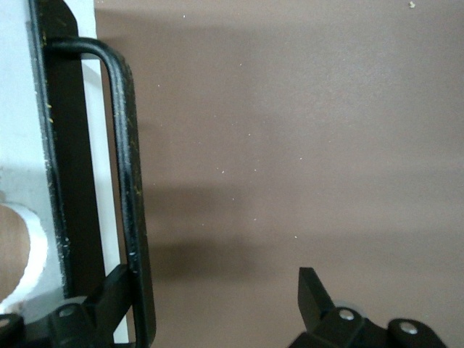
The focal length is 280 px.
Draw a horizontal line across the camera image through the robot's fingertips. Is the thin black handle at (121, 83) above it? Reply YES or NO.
YES
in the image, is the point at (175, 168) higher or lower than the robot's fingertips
higher
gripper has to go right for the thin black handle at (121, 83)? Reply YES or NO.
NO
